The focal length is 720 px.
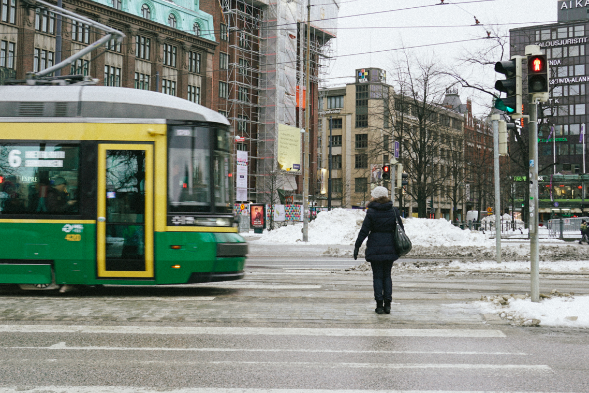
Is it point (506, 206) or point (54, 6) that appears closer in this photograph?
point (54, 6)

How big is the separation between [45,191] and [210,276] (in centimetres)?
289

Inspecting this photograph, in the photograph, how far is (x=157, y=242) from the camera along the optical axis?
1120 cm

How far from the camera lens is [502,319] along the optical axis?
9.15m

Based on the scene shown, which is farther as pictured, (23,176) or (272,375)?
(23,176)

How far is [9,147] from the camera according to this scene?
11.4 meters

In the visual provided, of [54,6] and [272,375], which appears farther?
[54,6]

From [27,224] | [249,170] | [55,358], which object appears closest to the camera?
[55,358]

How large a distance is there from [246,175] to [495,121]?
2033 cm

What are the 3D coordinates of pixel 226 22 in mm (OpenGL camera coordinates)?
(-6889, 17689, -72563)

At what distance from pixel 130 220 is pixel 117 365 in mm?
4998

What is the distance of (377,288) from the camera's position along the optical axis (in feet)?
31.1

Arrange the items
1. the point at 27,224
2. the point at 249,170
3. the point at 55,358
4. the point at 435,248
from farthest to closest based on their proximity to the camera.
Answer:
1. the point at 249,170
2. the point at 435,248
3. the point at 27,224
4. the point at 55,358

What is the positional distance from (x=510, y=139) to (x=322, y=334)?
2023 inches

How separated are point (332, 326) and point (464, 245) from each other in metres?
21.5

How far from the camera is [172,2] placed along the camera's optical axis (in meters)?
63.9

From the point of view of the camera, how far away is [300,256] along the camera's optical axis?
2270cm

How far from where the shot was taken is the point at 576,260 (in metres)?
21.7

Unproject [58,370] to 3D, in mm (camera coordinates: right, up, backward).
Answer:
(-2005, -1472, -6238)

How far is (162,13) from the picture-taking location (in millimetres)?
62598

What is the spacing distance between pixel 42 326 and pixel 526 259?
16108 mm

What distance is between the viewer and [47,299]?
11063 mm

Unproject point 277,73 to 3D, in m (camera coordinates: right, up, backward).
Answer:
(-1.81, 12.88, -75.21)
